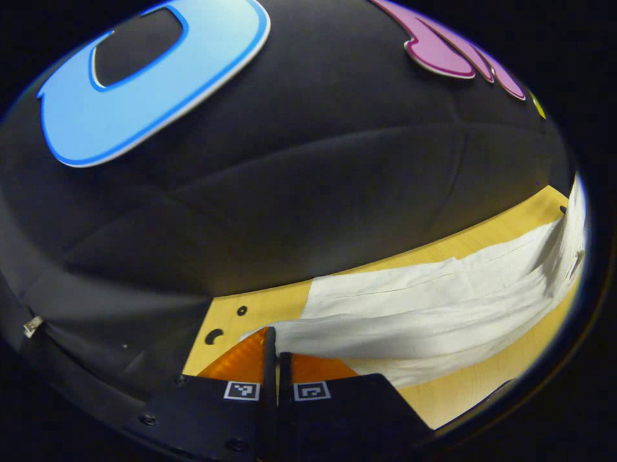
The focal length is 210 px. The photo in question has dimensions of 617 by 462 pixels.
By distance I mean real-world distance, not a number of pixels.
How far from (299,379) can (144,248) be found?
278 millimetres

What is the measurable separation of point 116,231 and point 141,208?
0.254 feet

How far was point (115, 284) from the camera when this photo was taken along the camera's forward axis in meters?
0.273

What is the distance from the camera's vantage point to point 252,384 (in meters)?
0.061

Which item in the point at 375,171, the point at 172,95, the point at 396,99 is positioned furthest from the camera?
the point at 375,171

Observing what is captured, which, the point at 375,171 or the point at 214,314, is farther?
the point at 214,314

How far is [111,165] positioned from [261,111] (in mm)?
161

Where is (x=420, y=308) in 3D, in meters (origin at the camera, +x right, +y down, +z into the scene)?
(0.169, 0.124, 0.250)

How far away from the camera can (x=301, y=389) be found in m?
0.060

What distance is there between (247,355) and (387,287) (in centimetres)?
27.1

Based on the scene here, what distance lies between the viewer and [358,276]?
0.340m

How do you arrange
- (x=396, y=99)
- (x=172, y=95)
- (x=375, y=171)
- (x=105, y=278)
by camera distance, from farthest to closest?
(x=105, y=278), (x=375, y=171), (x=396, y=99), (x=172, y=95)

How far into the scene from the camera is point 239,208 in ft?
0.672

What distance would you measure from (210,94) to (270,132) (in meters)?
0.062

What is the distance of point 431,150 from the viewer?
17.9 cm

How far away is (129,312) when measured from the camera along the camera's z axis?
0.969ft

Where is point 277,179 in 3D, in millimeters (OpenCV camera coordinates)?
(-28, -55, 186)

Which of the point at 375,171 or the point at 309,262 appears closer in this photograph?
the point at 375,171

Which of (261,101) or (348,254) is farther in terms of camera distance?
(348,254)

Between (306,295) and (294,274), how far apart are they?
1.95 inches

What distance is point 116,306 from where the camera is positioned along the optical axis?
277 mm

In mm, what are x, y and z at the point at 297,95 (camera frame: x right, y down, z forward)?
(-4, -119, 127)

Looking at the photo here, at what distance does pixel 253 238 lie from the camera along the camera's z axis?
24.4 centimetres
